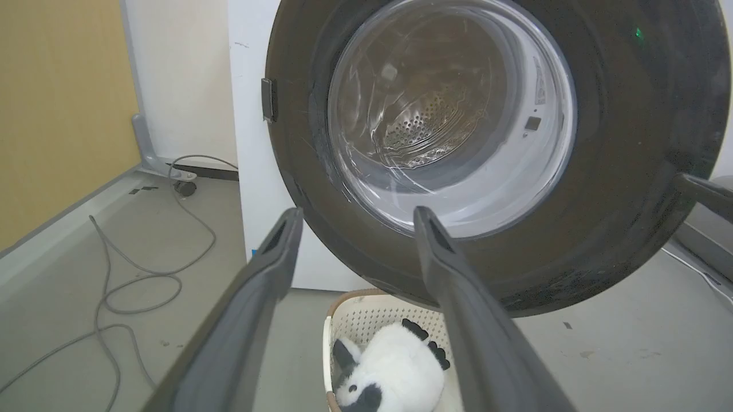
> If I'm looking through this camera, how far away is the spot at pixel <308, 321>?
25.3 in
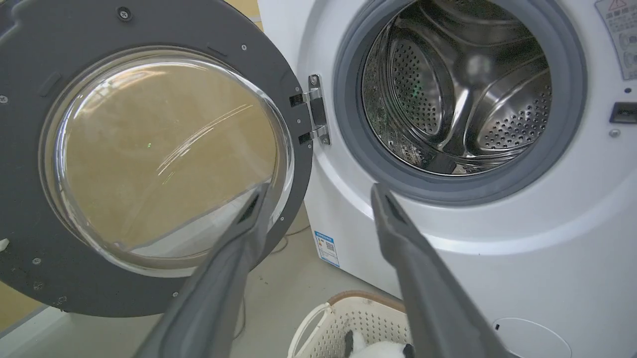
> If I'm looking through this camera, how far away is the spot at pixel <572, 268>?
12.0 in
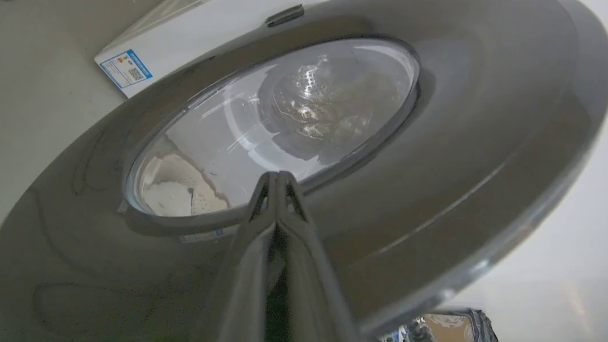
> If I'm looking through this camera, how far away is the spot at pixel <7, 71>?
16.7 in
